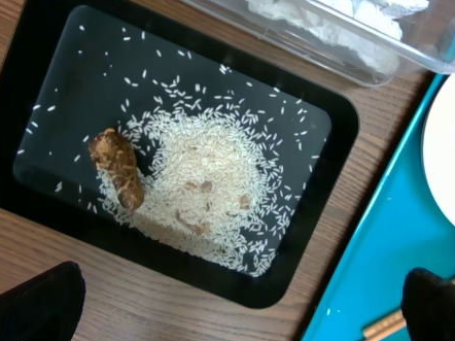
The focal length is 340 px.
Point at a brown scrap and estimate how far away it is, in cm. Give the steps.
Position in the image: (110, 147)
Edge pixels: (99, 134), (144, 201)
Size in pixels = √((144 - 99)² + (201 - 134)²) = 81 px
Actual size ≈ 6.5 cm
Depth = focal length × actual size / size in pixels = 340 × 6.5 / 81 = 27.3 cm
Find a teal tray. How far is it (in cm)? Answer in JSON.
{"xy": [405, 238], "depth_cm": 30.9}
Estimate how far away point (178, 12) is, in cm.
28.4
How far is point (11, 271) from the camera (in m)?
0.30
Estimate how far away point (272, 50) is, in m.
0.29
